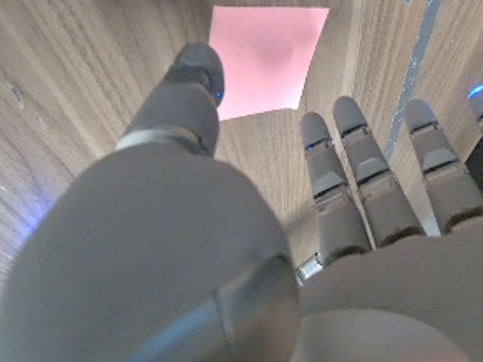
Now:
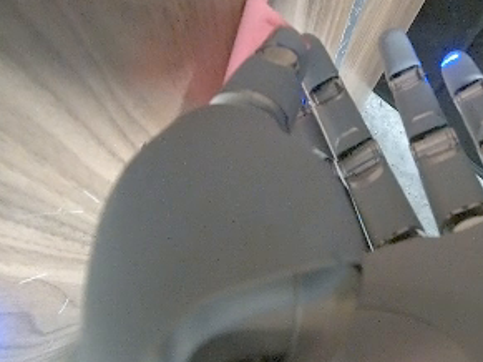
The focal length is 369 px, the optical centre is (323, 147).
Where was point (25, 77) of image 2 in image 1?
[158, 13]
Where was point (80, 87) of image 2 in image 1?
[184, 36]
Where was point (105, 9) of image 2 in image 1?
out of view
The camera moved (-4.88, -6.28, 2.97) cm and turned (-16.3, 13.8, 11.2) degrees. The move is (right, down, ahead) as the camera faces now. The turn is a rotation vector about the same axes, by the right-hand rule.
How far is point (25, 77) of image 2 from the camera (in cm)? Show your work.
Same point in image 1: (158, 13)
Lens distortion: small, but non-square pixels can throw off triangulation
Depth by eye: about 9.7 cm
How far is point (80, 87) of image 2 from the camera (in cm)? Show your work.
Same point in image 1: (184, 36)
Lens distortion: small, but non-square pixels can throw off triangulation
Depth by eye: about 11.5 cm
